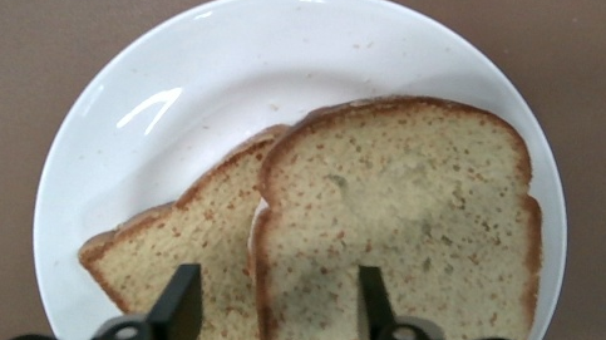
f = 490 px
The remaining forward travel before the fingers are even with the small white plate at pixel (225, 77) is 50 millimeters.
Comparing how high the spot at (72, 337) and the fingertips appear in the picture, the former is lower.
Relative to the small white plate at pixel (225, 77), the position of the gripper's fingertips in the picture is lower.
